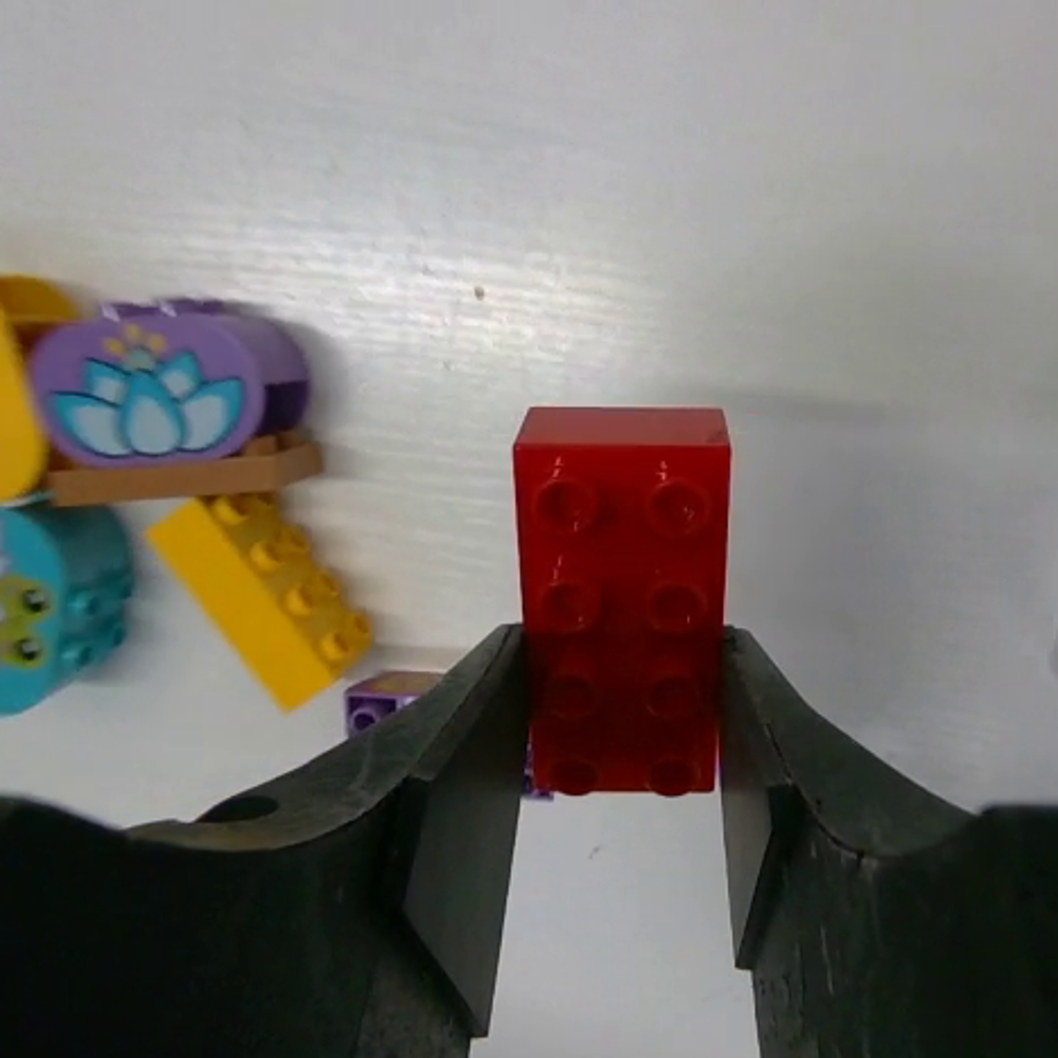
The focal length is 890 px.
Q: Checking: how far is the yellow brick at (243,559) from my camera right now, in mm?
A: Its depth is about 240 mm.
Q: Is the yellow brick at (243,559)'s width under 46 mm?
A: Yes
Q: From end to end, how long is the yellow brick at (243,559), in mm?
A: I'd put the yellow brick at (243,559) at 61 mm.
